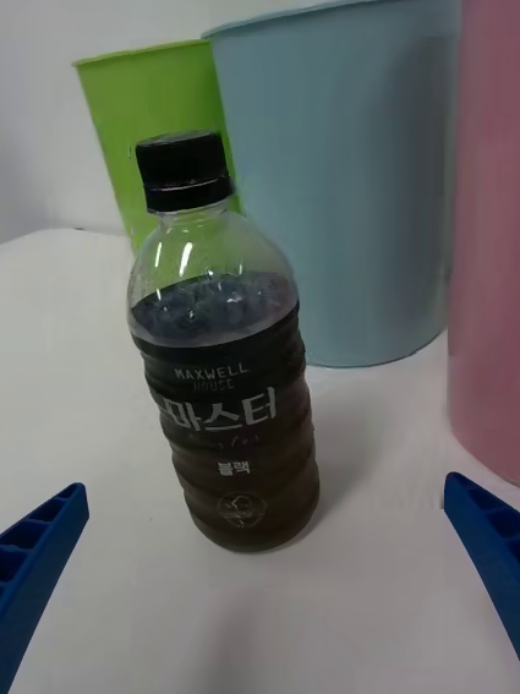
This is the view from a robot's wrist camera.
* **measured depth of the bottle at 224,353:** 17 cm
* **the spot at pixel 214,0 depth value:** 47 cm
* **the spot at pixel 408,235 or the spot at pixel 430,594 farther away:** the spot at pixel 408,235
